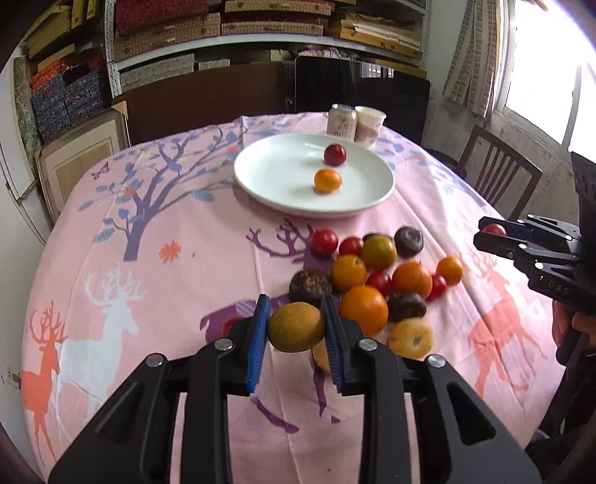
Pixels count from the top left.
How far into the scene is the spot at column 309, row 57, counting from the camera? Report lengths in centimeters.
84 cm
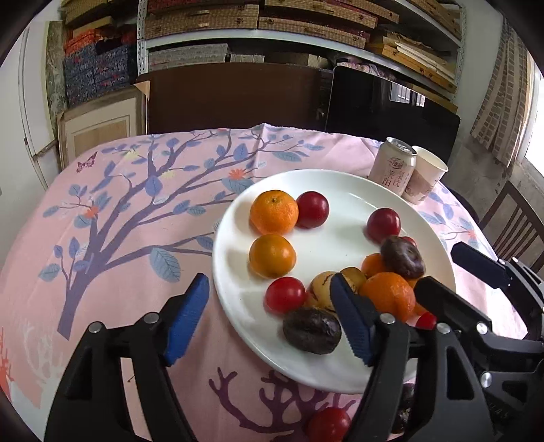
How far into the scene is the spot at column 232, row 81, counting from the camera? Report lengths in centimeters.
79 cm
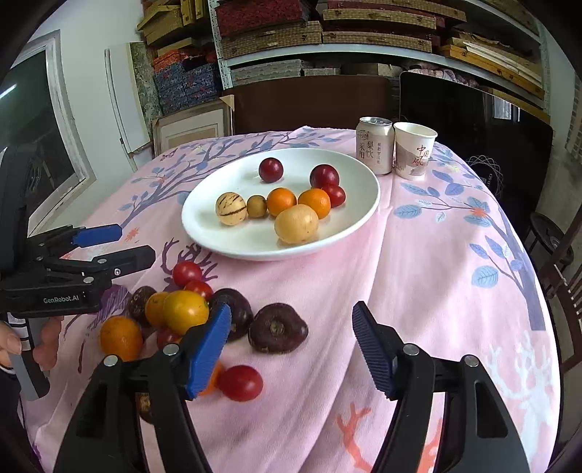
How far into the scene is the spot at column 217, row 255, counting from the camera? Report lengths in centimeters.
25 cm
